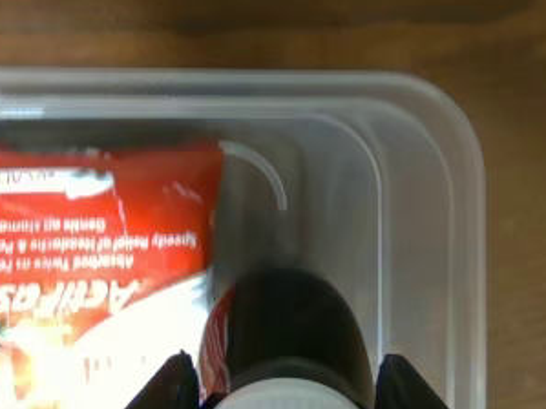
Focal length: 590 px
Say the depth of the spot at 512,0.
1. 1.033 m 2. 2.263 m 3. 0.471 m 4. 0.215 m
4
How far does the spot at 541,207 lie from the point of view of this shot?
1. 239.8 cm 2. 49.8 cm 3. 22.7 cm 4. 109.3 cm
3
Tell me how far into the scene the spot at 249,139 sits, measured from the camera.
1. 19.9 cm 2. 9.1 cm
1
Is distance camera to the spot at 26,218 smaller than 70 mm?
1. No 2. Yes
1
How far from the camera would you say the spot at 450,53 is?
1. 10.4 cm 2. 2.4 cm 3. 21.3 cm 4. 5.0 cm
3
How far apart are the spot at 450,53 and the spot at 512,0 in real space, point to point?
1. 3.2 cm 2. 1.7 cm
1
